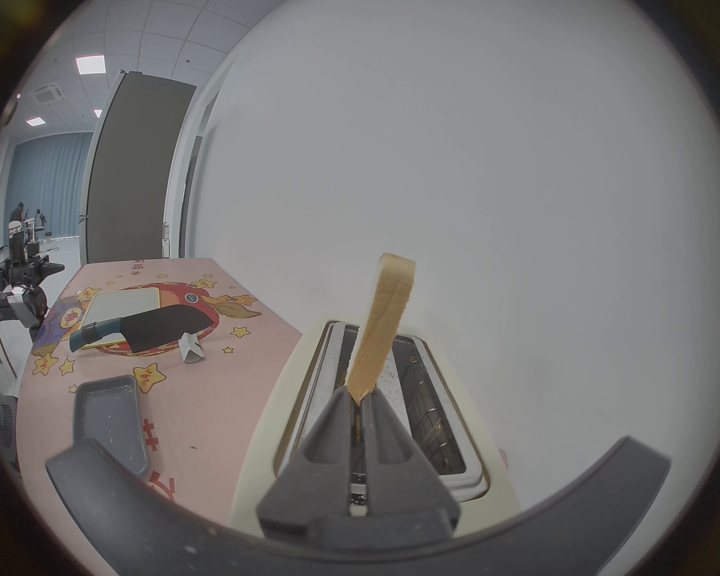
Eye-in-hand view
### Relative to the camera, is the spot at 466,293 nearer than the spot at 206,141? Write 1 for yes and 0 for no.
1

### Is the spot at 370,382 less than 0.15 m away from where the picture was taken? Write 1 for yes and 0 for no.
1

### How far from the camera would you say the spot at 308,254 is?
Around 0.389 m.

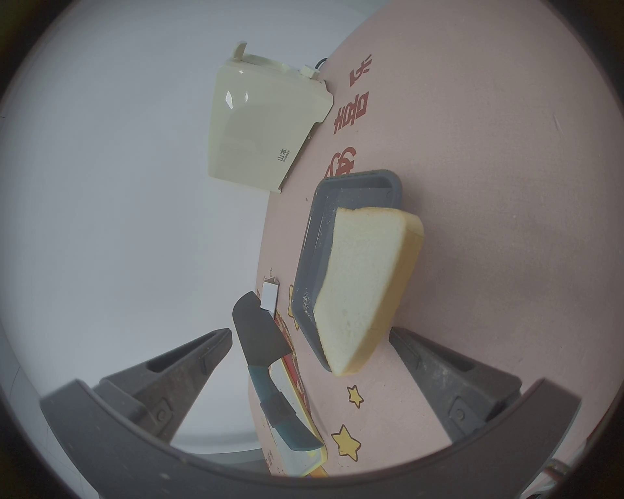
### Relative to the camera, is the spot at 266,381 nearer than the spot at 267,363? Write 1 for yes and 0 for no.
1

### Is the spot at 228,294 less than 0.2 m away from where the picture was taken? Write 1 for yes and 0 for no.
0

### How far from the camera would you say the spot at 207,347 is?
Around 0.069 m.

